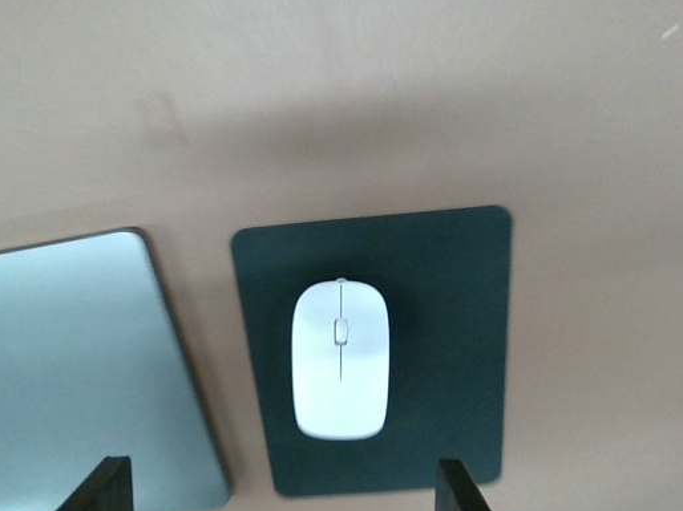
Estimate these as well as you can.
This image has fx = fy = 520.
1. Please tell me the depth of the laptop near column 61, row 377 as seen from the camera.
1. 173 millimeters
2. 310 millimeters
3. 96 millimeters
2
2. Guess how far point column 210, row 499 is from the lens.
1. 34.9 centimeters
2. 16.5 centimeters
1
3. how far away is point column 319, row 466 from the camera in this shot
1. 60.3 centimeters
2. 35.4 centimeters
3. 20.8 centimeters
2
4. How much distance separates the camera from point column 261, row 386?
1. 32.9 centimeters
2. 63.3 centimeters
1
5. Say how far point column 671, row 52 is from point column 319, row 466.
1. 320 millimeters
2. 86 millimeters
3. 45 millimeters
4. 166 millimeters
1
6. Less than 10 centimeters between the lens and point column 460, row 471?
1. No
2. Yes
1
